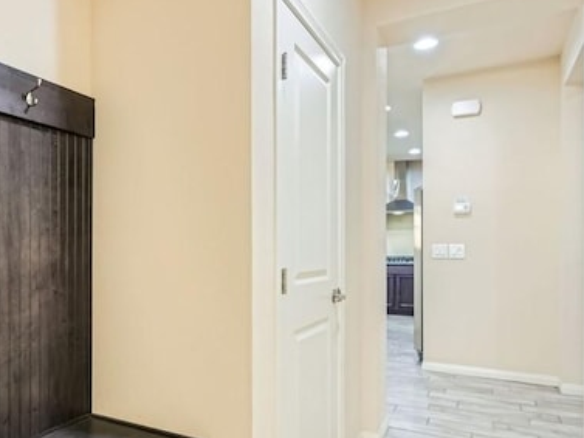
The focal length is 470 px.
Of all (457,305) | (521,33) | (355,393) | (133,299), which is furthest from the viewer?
(457,305)

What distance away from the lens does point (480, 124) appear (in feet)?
14.9

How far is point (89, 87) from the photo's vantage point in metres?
1.72

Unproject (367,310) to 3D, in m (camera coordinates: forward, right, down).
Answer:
(2.82, 0.43, 0.54)

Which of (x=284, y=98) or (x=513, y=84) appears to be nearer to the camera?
(x=284, y=98)

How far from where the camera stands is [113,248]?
166 cm

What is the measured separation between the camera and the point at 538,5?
9.14ft

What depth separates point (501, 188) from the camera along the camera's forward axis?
14.7 feet

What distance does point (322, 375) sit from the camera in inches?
82.7

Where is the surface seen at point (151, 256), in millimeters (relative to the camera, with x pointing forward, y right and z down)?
(1594, -501, 132)

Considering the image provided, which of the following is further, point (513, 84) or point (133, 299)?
point (513, 84)

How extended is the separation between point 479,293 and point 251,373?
3562mm

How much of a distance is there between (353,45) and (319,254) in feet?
4.23

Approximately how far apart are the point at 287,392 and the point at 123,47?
55.3 inches

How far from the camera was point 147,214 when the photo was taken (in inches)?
63.4

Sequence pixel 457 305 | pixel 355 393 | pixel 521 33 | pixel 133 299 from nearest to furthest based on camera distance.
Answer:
1. pixel 133 299
2. pixel 355 393
3. pixel 521 33
4. pixel 457 305

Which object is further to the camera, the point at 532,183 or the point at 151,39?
the point at 532,183

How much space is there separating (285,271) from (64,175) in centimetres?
86

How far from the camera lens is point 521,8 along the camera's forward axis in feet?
9.20

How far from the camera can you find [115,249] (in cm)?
165

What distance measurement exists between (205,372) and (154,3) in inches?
50.7

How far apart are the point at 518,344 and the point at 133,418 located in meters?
3.74

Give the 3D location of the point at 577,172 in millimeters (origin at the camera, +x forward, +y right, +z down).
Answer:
(4090, 2212, -350)
